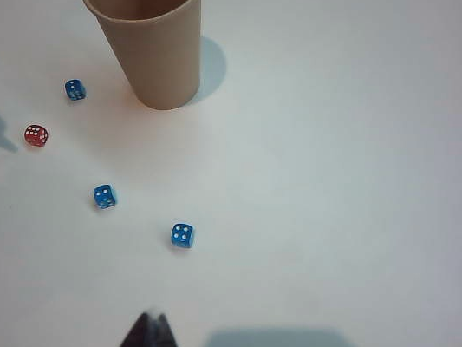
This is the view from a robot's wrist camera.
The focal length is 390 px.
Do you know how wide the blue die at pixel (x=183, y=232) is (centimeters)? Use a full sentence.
The width of the blue die at pixel (x=183, y=232) is 1.3 cm.
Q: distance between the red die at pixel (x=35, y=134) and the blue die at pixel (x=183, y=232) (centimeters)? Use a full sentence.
The segment joining the red die at pixel (x=35, y=134) and the blue die at pixel (x=183, y=232) has a length of 13.5 cm.
